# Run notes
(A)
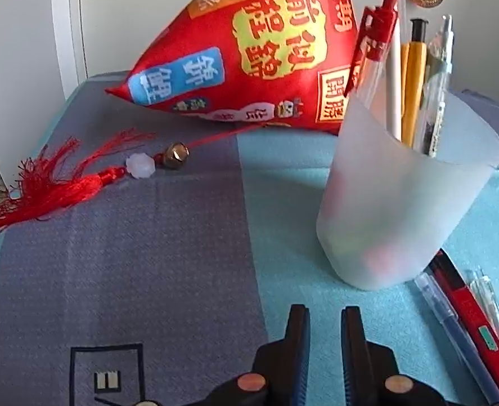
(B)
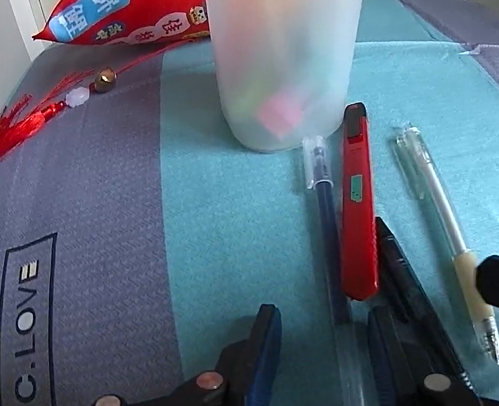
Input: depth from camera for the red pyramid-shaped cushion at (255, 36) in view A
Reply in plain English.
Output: Seen from the camera, the red pyramid-shaped cushion at (255, 36) in view A lies at a depth of 19.3 cm.
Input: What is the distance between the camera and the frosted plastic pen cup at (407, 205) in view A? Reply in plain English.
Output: The frosted plastic pen cup at (407, 205) in view A is at a depth of 13.0 cm.
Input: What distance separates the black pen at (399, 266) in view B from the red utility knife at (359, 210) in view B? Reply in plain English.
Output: The distance separating the black pen at (399, 266) in view B and the red utility knife at (359, 210) in view B is roughly 2.8 cm.
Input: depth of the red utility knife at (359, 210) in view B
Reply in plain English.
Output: The distance between the lens and the red utility knife at (359, 210) in view B is 13.5 cm.
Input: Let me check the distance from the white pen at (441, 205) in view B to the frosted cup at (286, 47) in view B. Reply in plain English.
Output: From the white pen at (441, 205) in view B to the frosted cup at (286, 47) in view B it is 9.8 cm.
